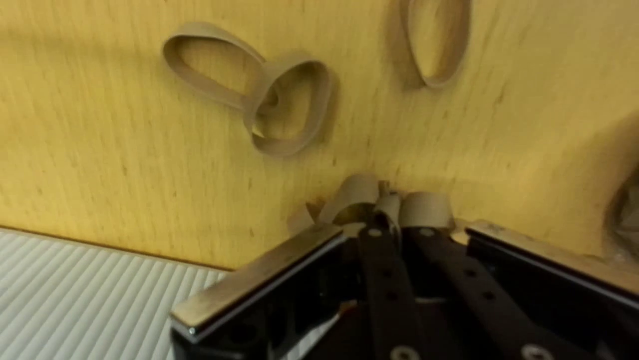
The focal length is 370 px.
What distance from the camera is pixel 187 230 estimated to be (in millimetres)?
212

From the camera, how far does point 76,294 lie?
7.23 inches

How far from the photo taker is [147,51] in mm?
159

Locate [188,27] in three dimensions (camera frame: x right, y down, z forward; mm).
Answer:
(-54, -63, 151)

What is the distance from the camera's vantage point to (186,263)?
22.3cm

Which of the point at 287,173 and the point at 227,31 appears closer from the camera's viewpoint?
the point at 227,31

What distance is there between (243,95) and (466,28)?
99 millimetres

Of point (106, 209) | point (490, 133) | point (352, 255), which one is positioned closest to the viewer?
point (352, 255)

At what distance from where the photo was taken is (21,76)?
16.5 cm

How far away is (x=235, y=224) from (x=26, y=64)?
12.1cm

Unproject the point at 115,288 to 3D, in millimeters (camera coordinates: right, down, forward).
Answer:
(-107, 57, 193)

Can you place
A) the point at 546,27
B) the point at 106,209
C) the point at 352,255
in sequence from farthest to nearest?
the point at 106,209, the point at 546,27, the point at 352,255

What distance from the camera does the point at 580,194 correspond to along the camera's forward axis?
0.653 ft

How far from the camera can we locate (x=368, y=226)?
131 millimetres

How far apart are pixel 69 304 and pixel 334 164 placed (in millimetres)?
147

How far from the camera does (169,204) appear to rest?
202 mm

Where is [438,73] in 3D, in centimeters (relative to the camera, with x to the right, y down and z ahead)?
(5.3, -4.8, 16.4)

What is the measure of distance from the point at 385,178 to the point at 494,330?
0.406 ft

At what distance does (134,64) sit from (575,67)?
196 mm

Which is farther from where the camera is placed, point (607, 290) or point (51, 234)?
point (51, 234)

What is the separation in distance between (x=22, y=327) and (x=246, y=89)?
0.478ft

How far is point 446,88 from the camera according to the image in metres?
0.168
